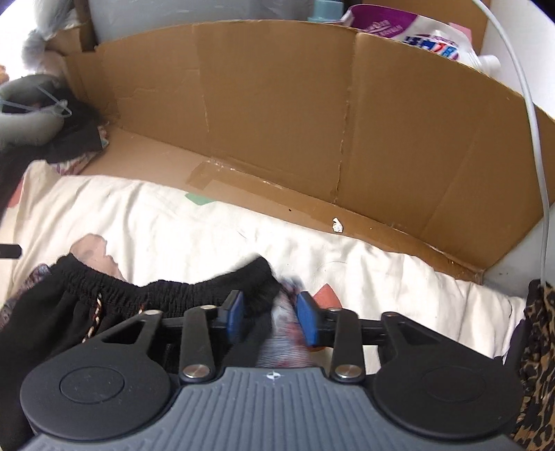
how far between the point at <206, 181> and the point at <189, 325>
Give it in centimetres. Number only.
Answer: 31.9
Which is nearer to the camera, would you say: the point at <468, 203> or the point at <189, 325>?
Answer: point at <189, 325>
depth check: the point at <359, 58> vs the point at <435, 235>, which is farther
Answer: point at <435, 235>
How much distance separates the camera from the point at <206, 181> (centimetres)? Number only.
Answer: 36.9
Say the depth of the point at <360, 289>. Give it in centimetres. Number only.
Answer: 24.3
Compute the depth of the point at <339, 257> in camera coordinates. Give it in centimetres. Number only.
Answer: 26.6
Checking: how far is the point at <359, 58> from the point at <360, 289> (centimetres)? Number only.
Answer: 21.8
